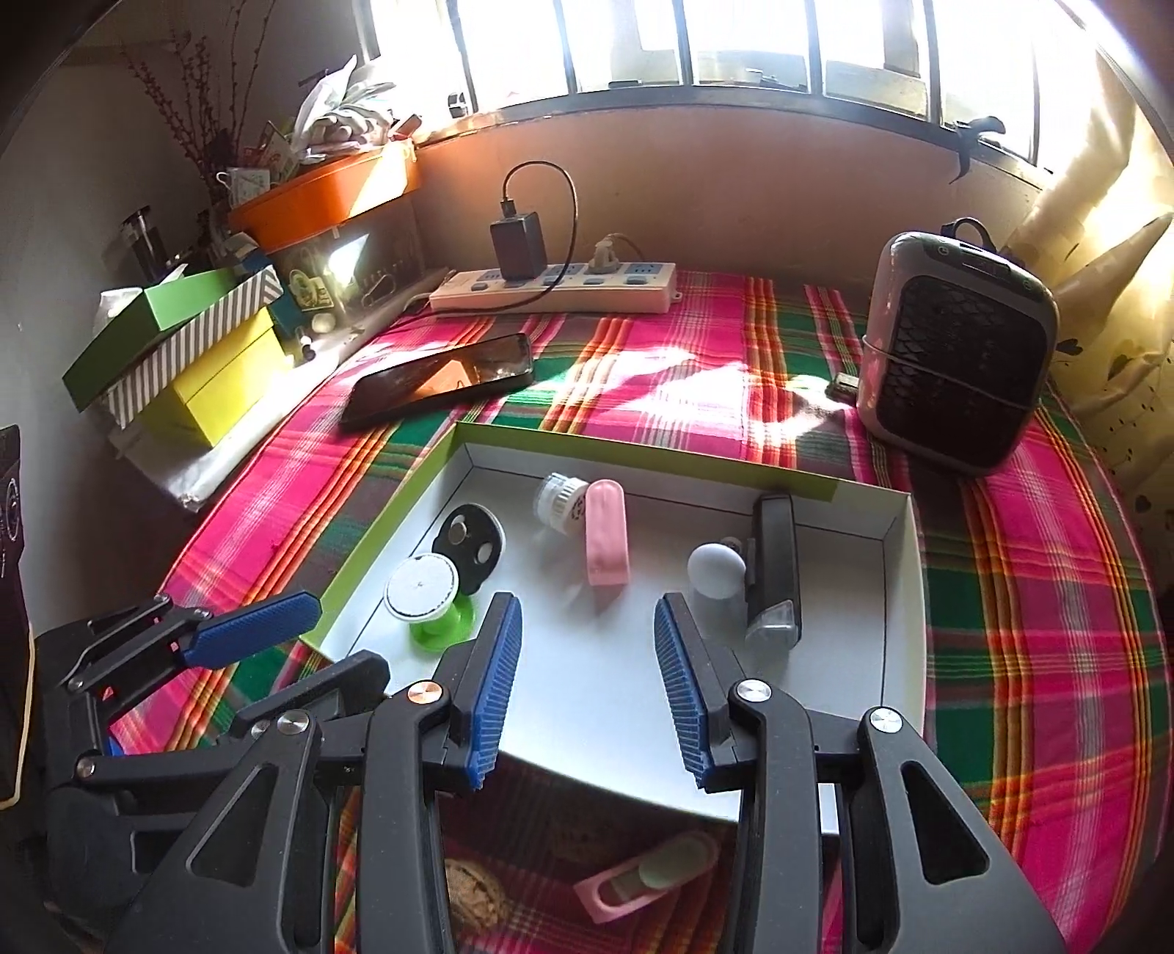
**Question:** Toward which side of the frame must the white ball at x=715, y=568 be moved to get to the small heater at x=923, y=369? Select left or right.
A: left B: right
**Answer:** B

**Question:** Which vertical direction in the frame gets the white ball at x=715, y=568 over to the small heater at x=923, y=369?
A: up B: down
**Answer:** A

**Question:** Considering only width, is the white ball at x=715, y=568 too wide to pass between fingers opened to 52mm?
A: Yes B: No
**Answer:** B

